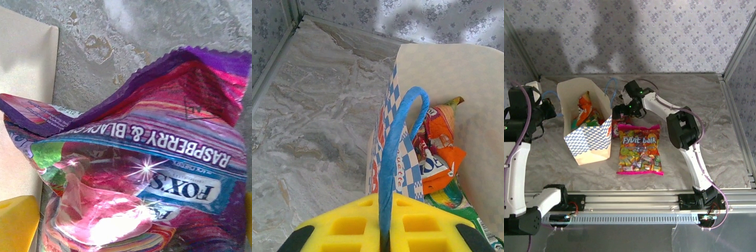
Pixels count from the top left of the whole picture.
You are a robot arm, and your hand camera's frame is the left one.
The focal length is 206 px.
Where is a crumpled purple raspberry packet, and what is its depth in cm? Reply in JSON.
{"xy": [178, 121], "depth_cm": 7.1}
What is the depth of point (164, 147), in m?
0.07
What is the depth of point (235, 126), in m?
0.10
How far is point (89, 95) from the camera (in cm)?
13.6
